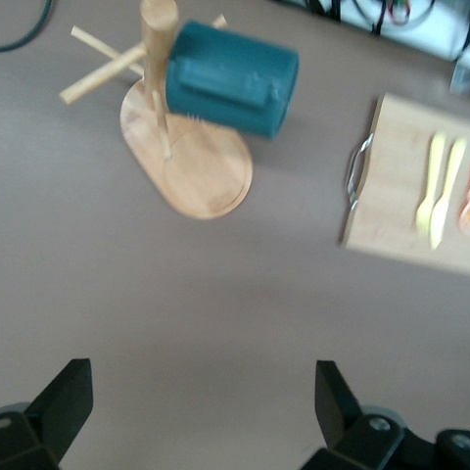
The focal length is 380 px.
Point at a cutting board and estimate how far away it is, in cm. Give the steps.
Position in the image: (382, 222)
Endpoints: (425, 264), (463, 118)
Apparent span = sqrt((463 - 425)**2 + (264 - 118)**2) = 151 px
Real span ~ 24.5 cm
Distance = focal length * real span / apparent span = 380 * 24.5 / 151 = 61.7 cm
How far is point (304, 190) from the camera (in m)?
0.59
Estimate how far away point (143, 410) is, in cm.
58.4
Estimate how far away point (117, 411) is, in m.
0.58
